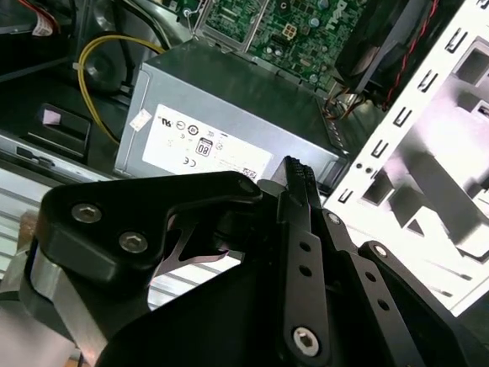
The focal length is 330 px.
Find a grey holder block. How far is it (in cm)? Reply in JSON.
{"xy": [474, 233], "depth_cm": 26.1}
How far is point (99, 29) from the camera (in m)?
0.319
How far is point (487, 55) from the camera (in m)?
0.289
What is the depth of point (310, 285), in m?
0.079
